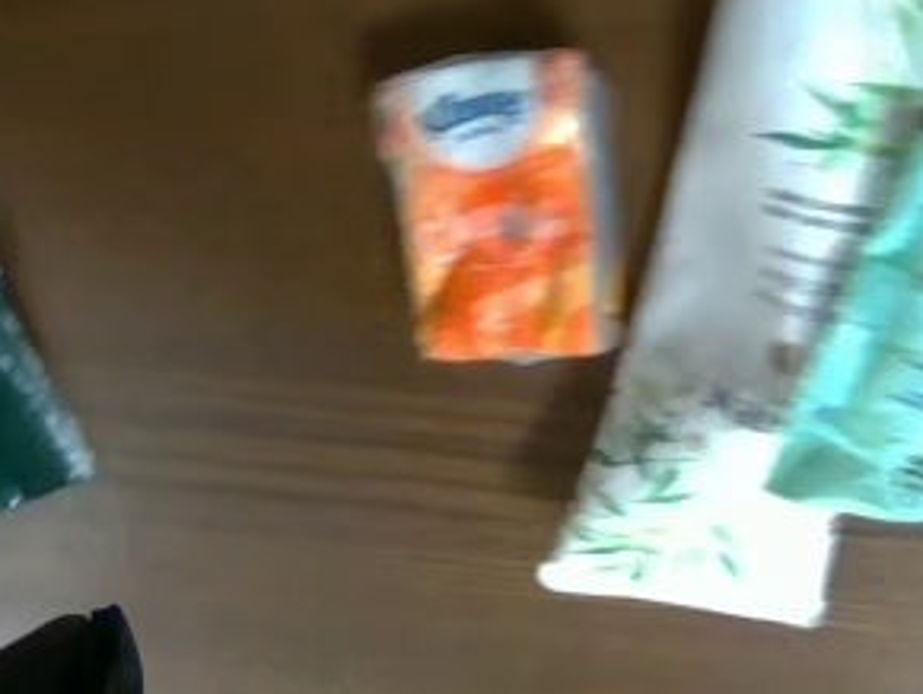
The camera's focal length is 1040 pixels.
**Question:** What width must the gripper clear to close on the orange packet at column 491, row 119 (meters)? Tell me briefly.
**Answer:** The orange packet at column 491, row 119 is approximately 0.054 meters in width.

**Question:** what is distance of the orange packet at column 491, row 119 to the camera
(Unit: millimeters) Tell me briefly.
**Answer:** Measured from the camera, the orange packet at column 491, row 119 is 249 millimeters away.

